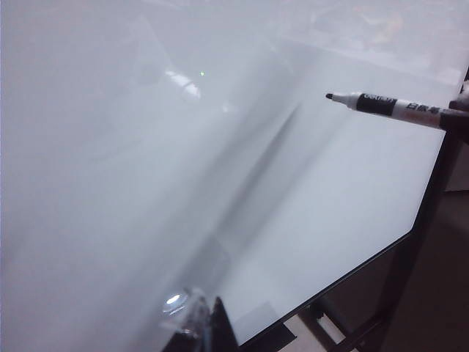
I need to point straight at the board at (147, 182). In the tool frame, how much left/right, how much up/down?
0.066 meters left, 0.052 meters down
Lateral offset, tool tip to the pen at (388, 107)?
0.118 meters right
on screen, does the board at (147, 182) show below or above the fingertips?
above
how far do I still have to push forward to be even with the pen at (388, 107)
approx. 0.182 meters
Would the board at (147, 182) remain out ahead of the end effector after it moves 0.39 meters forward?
no
